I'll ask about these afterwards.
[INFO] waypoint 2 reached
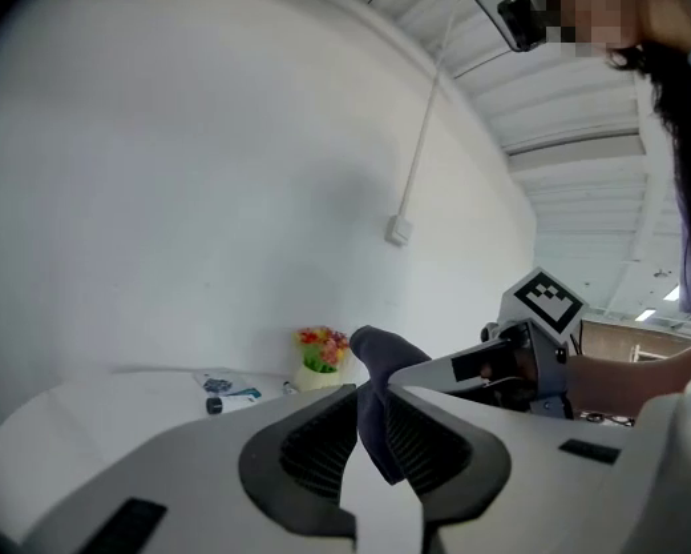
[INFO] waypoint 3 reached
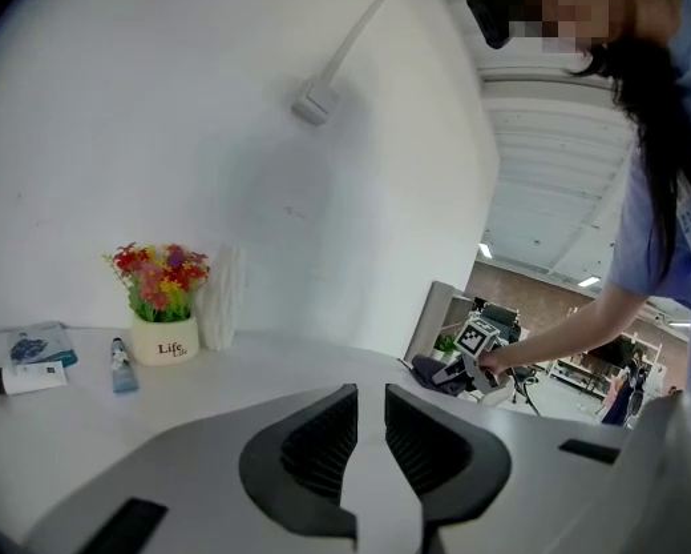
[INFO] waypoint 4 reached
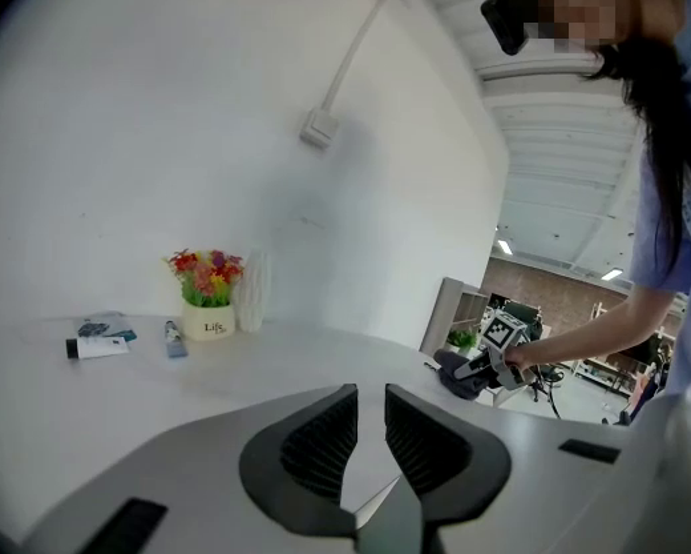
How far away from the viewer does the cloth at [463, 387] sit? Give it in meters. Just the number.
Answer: 0.402
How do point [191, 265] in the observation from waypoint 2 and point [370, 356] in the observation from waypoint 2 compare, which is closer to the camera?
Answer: point [370, 356] in the observation from waypoint 2
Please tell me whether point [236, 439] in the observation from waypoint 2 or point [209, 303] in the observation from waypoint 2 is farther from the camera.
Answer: point [209, 303] in the observation from waypoint 2
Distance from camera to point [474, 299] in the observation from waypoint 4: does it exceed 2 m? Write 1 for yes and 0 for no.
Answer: 0
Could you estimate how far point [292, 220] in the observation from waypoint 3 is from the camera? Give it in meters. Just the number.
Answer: 0.483
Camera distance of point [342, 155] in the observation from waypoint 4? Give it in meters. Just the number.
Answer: 0.598
